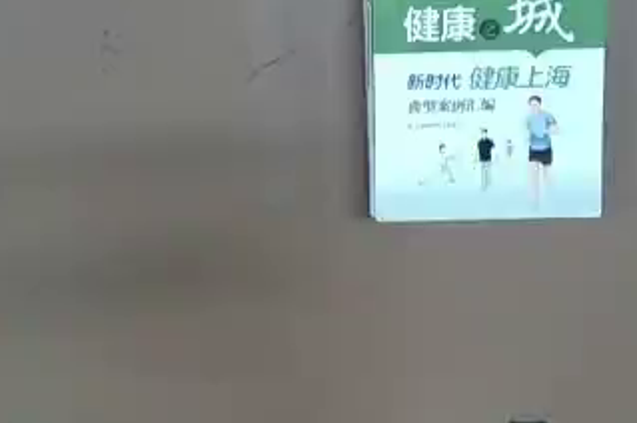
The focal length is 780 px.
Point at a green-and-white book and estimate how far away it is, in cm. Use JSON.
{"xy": [488, 56], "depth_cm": 57.1}
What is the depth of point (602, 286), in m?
0.646
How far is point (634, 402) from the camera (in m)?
0.664
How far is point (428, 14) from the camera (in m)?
0.565
